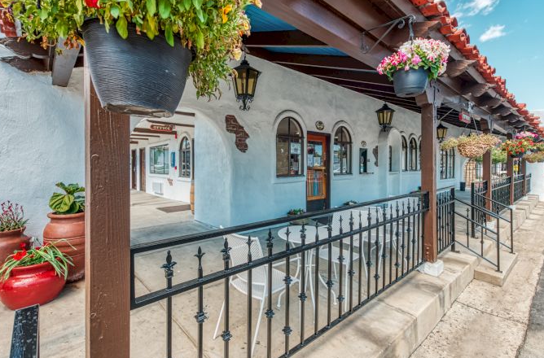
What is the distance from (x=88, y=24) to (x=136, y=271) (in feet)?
9.70

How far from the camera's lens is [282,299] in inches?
101

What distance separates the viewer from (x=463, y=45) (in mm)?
2850

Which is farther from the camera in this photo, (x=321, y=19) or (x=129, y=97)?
(x=321, y=19)

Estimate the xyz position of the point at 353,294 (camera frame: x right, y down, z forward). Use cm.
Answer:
(78, 111, 263)

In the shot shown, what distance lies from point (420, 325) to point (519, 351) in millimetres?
868

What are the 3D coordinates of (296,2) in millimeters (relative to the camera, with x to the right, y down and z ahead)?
(159, -1191, 1724)

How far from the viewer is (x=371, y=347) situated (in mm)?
1845

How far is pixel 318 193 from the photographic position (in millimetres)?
6163

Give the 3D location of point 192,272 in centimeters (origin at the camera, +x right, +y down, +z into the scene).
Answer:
(-90, 105, 305)

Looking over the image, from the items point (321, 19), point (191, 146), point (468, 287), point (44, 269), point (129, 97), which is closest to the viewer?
point (129, 97)

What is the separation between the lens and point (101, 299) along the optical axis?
39.6 inches

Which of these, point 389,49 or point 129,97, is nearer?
point 129,97

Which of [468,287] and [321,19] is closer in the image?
[321,19]

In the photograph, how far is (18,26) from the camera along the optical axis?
2363 mm

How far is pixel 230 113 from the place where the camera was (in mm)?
4341

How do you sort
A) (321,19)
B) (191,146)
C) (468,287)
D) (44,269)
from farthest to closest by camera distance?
(191,146) → (468,287) → (44,269) → (321,19)

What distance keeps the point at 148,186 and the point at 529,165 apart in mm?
16083

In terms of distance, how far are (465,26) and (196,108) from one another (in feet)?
11.6

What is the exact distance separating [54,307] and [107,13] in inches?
109

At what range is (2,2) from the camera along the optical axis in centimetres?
75

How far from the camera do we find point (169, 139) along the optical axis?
8.42m

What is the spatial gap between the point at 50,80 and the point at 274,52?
10.7ft
